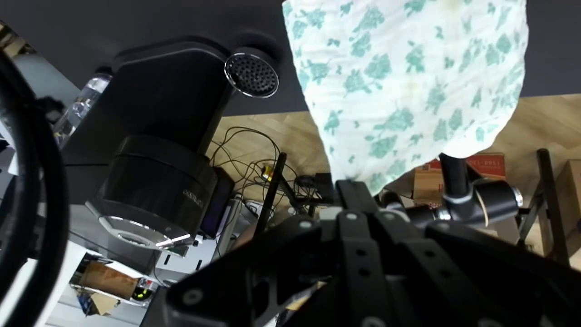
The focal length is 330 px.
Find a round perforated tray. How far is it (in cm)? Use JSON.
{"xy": [253, 75], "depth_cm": 53.5}
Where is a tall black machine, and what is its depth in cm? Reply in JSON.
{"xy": [154, 149], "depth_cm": 41.2}
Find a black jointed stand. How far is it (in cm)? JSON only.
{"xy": [497, 200], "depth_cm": 30.2}
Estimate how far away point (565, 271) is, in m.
0.10
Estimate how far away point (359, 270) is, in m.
0.09
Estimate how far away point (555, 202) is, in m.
1.52
